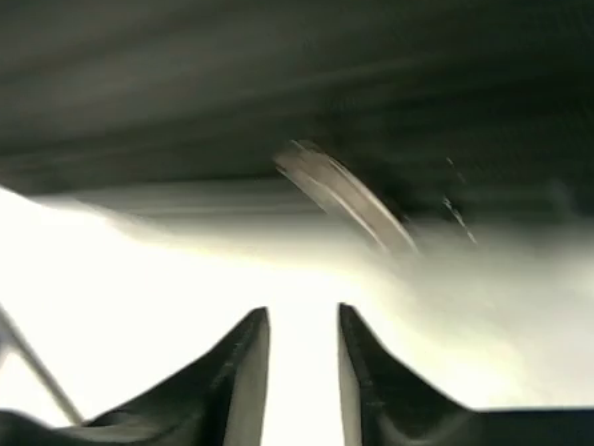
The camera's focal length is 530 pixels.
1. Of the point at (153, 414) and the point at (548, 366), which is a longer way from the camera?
The point at (548, 366), it's more distant.
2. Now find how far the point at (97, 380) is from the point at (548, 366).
Roughly 10.6 inches in a straight line.
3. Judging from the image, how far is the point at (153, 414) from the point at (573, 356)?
It's about 6.5 inches.
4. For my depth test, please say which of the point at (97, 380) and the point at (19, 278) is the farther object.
It would be the point at (19, 278).
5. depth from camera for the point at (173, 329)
It's about 12.3 inches away.
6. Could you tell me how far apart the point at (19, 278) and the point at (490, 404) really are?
Roughly 14.9 inches in a straight line.
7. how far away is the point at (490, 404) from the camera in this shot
I'd estimate 7.8 inches.
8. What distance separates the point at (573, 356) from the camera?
Somewhere near 7.3 inches.
